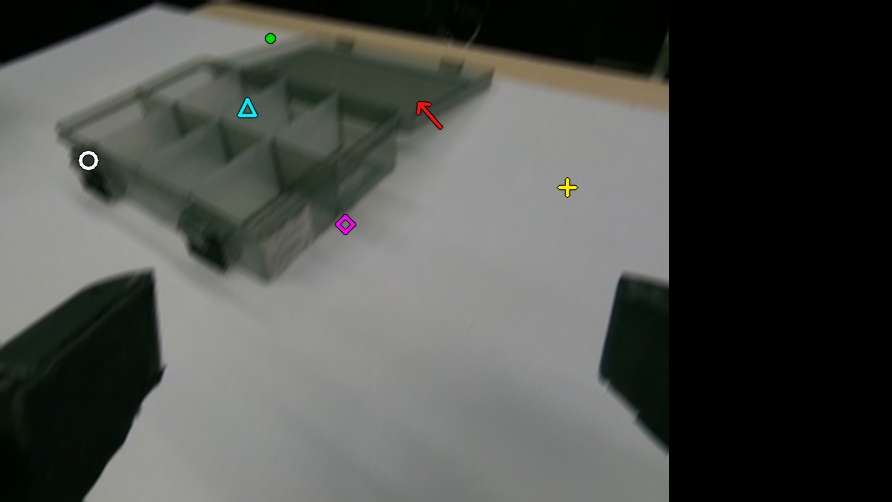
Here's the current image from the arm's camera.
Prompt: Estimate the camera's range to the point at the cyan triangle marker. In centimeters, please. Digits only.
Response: 30.6

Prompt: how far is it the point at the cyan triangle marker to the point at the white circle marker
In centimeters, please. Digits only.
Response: 10.7

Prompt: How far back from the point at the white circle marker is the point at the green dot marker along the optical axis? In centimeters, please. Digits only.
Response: 20.8

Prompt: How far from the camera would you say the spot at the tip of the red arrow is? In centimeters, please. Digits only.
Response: 35.4

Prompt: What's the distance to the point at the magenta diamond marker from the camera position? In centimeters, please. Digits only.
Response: 26.9

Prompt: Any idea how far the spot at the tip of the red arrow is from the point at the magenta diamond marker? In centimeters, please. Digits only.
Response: 14.4

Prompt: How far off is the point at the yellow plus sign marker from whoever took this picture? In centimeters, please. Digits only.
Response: 26.9

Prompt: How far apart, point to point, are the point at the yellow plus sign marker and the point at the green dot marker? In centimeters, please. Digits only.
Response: 36.4

